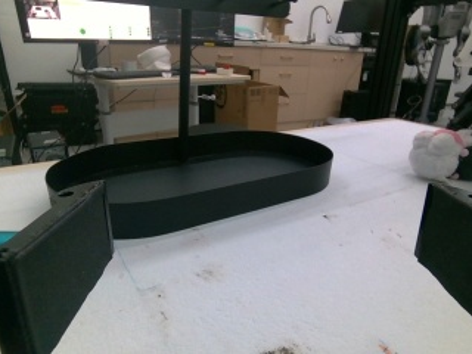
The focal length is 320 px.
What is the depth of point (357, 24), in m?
2.947
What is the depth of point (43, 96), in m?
2.330
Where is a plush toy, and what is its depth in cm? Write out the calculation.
Position in the image: (441, 146)
Edges: (446, 177), (449, 130)
Size in pixels = sqrt((449 - 446)**2 + (177 - 130)**2) = 47 px
True size ~ 5.3 cm
Distance from the camera = focal length * true size / size in pixels = 320 * 5.3 / 47 = 36.1 cm
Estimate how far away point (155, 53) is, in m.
1.733
